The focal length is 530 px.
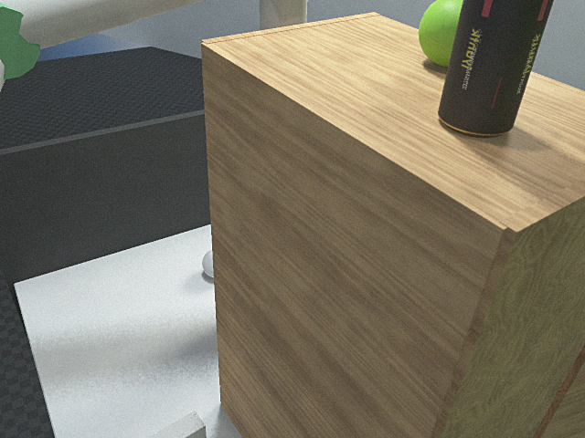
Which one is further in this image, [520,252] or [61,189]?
[61,189]

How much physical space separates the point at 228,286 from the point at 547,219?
421 mm

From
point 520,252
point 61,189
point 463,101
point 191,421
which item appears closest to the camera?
point 520,252

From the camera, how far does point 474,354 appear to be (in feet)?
1.118

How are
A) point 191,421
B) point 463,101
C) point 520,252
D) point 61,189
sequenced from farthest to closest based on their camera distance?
point 61,189, point 191,421, point 463,101, point 520,252

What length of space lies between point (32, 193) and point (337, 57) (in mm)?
702

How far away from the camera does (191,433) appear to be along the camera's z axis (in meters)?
0.696

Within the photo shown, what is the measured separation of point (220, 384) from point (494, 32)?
643mm

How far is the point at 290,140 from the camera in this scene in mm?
425

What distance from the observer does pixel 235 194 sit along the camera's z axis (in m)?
0.544

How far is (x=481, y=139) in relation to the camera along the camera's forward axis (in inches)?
14.38

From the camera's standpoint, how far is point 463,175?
0.324 m

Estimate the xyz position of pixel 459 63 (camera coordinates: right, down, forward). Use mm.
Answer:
(109, -102, 348)

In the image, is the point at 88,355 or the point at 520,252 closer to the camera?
the point at 520,252

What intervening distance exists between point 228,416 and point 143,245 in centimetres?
46.6

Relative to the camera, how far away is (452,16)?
43.8 cm

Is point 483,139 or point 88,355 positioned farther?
point 88,355

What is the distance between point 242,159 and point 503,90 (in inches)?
9.70

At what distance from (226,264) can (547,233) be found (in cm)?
39.4

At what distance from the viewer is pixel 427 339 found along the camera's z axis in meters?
0.362

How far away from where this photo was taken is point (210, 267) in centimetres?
103.8

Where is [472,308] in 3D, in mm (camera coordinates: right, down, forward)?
(108, 54, 318)

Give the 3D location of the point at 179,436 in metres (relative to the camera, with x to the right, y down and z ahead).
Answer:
(-0.147, 0.284, 0.692)
